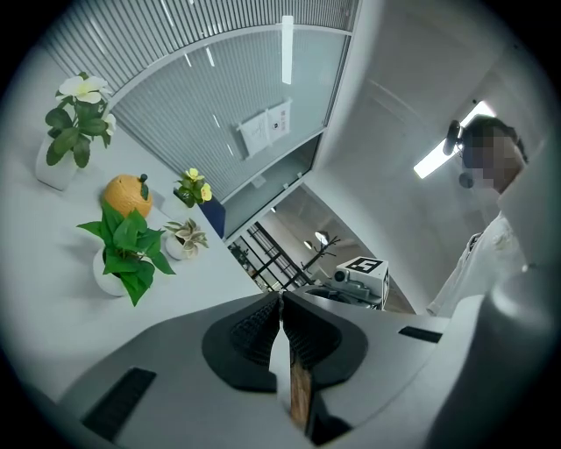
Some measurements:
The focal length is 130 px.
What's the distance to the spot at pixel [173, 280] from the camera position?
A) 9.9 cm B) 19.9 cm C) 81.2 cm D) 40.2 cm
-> B)
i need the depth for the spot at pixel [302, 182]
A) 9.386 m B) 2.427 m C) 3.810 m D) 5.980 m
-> B)
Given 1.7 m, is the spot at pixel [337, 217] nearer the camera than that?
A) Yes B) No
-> B)
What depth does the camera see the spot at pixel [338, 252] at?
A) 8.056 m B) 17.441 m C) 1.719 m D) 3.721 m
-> D)
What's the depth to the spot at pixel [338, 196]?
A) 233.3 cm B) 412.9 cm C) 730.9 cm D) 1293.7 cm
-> A)
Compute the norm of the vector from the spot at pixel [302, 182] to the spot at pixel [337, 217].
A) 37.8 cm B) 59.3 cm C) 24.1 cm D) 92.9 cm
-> D)
